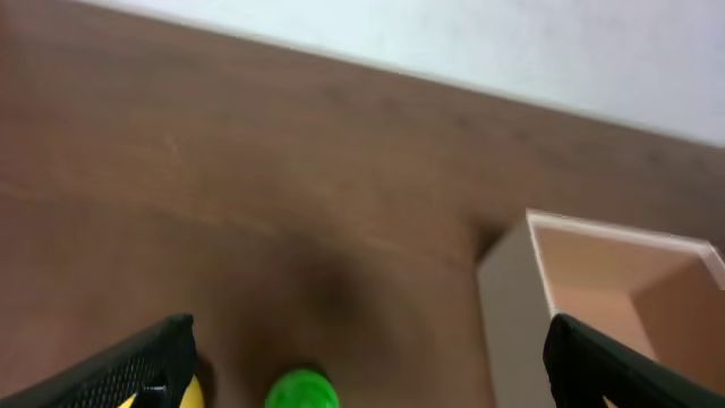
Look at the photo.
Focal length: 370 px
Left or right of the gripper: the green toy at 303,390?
left

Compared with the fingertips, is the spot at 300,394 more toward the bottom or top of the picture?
bottom

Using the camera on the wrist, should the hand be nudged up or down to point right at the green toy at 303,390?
down

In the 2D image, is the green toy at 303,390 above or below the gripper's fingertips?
below

